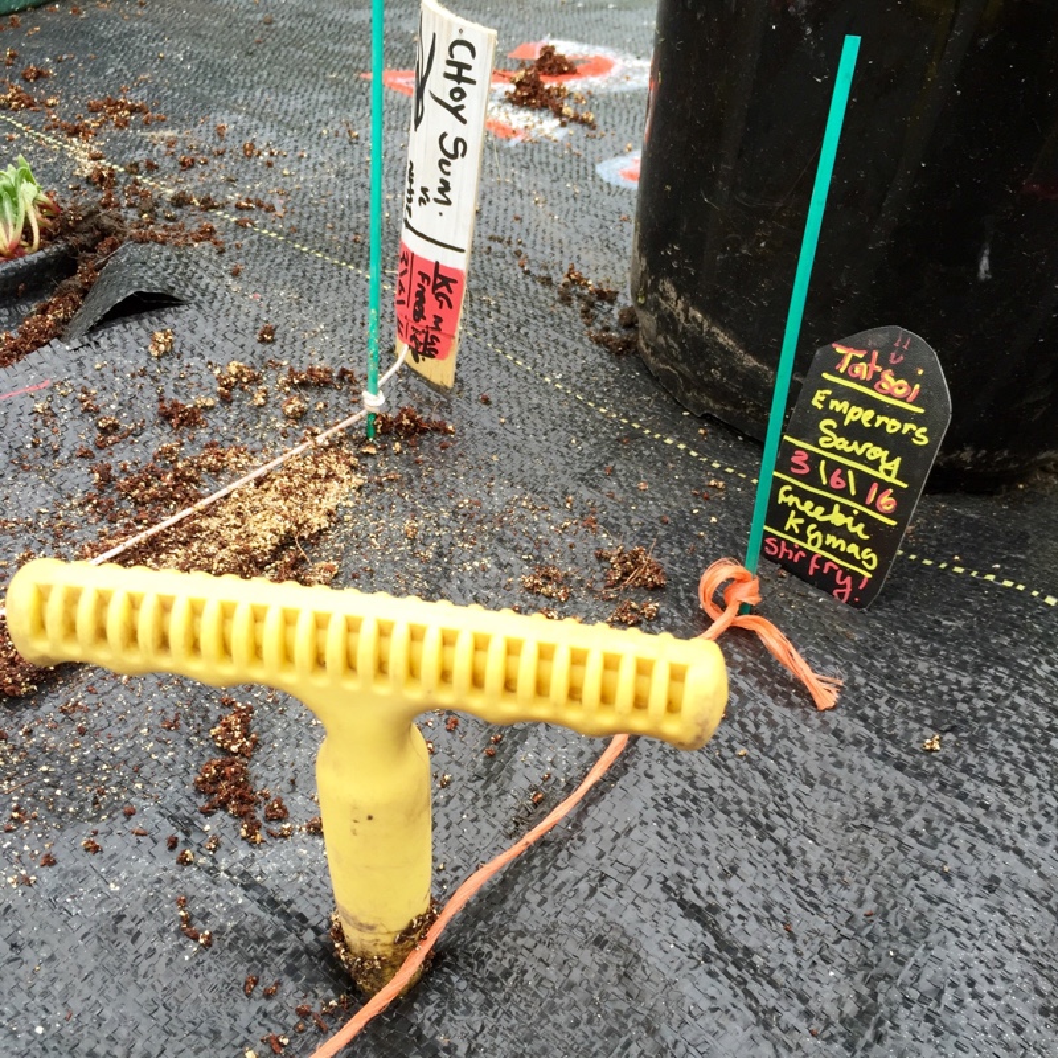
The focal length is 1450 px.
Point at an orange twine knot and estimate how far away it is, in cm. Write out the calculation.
Position in the image: (758, 624)
Edge pixels: (705, 571), (835, 704)
Size in the image = sqrt((835 - 705)**2 + (704 - 571)**2) = 186 px
Actual size ~ 6.4 cm
Depth = focal length * actual size / size in the image = 1450 * 6.4 / 186 = 49.9 cm
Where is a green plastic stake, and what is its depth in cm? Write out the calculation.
Position in the image: (799, 295)
Edge pixels: (743, 612), (851, 37)
Size in the image = sqrt((851 - 743)**2 + (612 - 37)**2) = 585 px
Actual size ~ 18.2 cm
Depth = focal length * actual size / size in the image = 1450 * 18.2 / 585 = 45.1 cm
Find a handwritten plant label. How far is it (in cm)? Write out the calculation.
Position in the image: (856, 462)
Edge pixels: (816, 586), (898, 327)
Size in the image = sqrt((898 - 816)**2 + (586 - 327)**2) = 272 px
Actual size ~ 9.1 cm
Depth = focal length * actual size / size in the image = 1450 * 9.1 / 272 = 48.5 cm
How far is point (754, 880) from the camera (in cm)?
43.9
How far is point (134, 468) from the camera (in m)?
0.554
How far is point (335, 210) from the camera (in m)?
0.719
